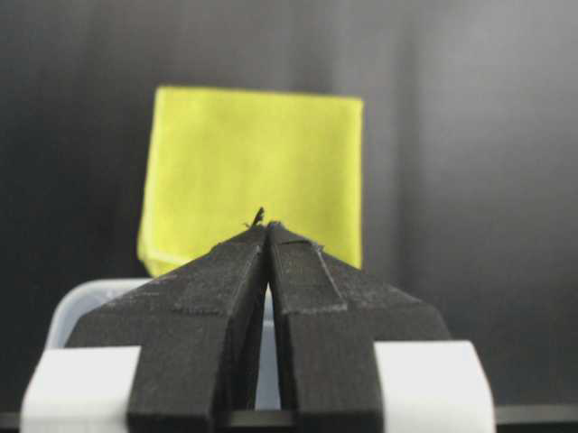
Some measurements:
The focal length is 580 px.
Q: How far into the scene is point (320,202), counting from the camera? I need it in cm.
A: 40.0
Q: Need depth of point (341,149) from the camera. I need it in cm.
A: 41.4
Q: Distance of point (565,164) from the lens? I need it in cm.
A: 42.4
